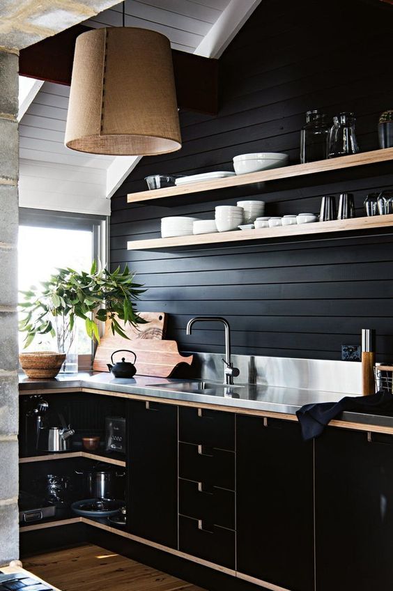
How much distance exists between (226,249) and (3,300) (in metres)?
2.81

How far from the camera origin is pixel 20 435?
448 centimetres

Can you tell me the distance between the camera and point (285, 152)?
4199 mm

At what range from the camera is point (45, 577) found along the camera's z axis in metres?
3.96

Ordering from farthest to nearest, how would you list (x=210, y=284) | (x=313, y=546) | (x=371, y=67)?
(x=210, y=284), (x=371, y=67), (x=313, y=546)

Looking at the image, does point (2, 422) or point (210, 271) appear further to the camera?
point (210, 271)

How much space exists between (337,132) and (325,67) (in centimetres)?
58

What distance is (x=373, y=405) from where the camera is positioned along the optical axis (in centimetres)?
296

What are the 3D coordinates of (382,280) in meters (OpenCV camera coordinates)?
(0.91, -0.07, 3.68)

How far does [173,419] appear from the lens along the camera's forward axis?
12.6 feet

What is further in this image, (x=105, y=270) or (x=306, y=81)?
(x=105, y=270)

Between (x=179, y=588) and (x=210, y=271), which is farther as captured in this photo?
(x=210, y=271)

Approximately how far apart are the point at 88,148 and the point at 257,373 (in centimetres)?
191

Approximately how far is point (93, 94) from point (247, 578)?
2.23m

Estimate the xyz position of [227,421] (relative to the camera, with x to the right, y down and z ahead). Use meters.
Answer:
(0.15, 0.59, 3.53)

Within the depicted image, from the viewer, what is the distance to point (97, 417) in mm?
4801

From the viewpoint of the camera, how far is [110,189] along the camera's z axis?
5453mm

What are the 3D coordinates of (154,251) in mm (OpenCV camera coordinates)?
(-275, -289, 4910)

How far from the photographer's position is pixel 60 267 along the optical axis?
537 cm

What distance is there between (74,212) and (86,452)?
1732 mm

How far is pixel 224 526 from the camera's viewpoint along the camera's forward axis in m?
3.53

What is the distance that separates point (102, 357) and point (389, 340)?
228 cm

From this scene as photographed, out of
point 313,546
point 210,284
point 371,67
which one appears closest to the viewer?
point 313,546
